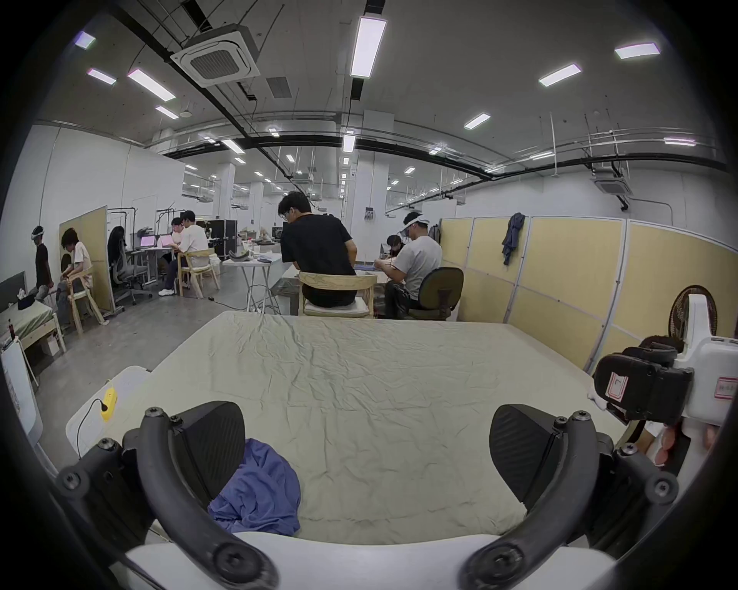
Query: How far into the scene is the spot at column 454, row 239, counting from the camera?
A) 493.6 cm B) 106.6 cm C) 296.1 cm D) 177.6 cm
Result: C
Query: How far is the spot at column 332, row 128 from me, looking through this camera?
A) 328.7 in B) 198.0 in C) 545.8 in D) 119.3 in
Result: B
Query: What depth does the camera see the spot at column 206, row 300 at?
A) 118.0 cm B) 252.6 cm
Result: B
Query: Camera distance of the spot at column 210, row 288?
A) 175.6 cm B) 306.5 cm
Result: B
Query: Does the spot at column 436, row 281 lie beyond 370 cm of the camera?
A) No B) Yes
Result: A
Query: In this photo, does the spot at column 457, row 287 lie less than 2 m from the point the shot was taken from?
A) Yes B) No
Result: A
